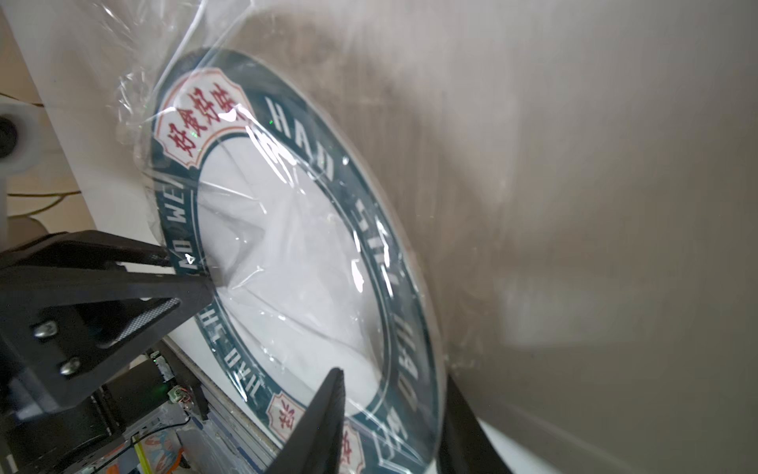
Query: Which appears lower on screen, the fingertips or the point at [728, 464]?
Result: the point at [728, 464]
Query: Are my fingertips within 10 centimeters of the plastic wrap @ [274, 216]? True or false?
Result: true
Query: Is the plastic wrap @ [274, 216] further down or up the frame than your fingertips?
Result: up
